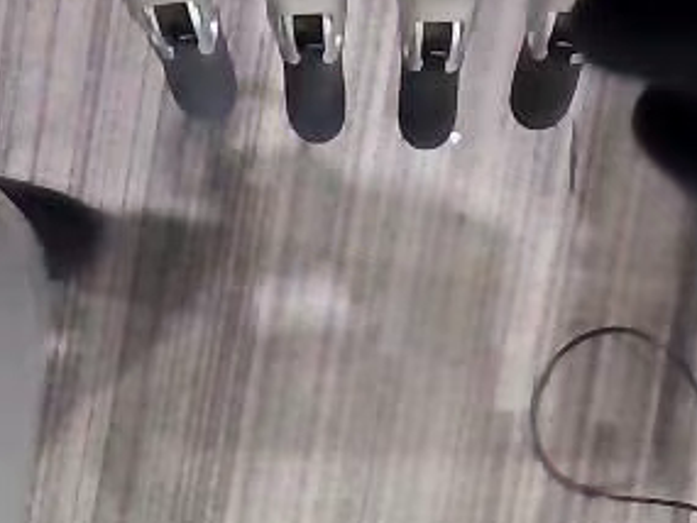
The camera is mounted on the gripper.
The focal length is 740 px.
Of point 346,399 and point 221,86, which is a longer way from the camera? Answer in a sentence.
Answer: Comparing point 346,399 with point 221,86, the object at greater depth is point 346,399.
What's the distance between point 463,380 and point 346,399? Roughly is fine. Answer in a sentence.
Answer: Taking depth into account, point 463,380 and point 346,399 are 10 cm apart.
Report the depth value at point 287,138. Roughly is fine. Answer in a sentence.
Answer: The image puts point 287,138 at a depth of 59 cm.
For this image, determine the depth of point 558,103. Roughly is fine. Answer in a sentence.
Answer: Point 558,103 appears at a camera distance of 16 cm.
